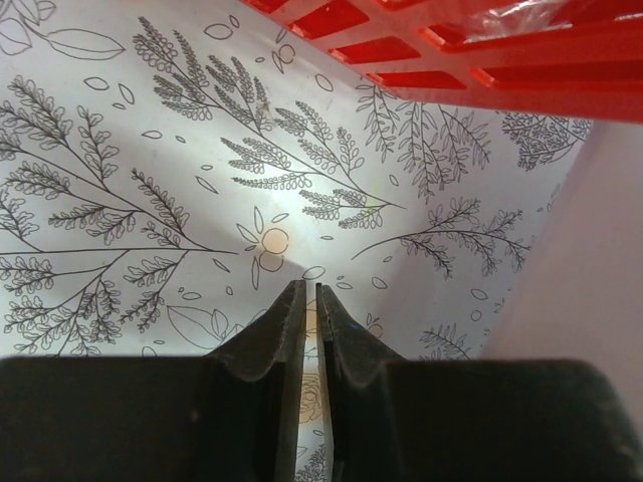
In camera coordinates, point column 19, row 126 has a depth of 11.9 cm.
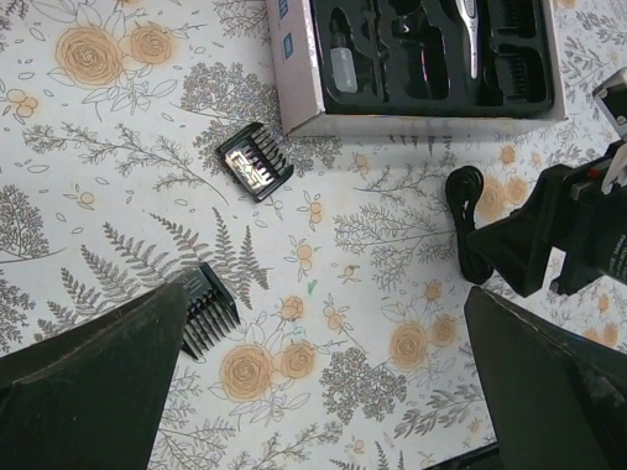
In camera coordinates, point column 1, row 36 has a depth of 29.7 cm.
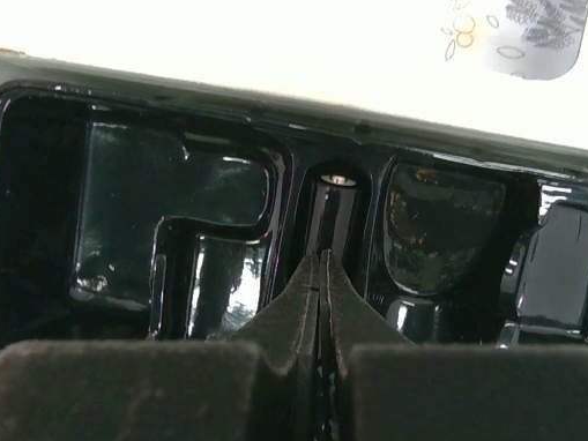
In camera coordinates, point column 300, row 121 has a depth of 14.5 cm.
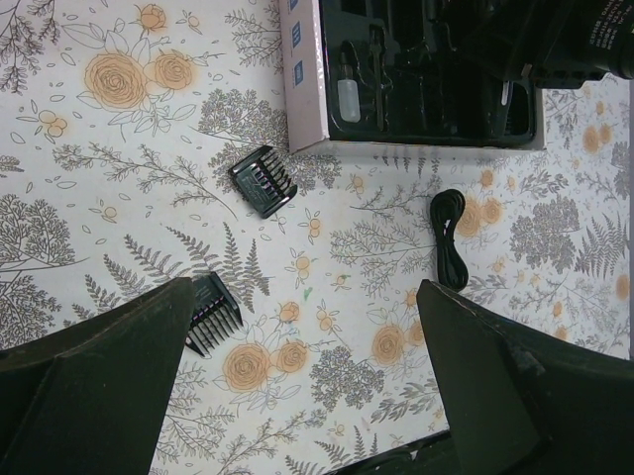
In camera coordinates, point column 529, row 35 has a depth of 28.0 cm.
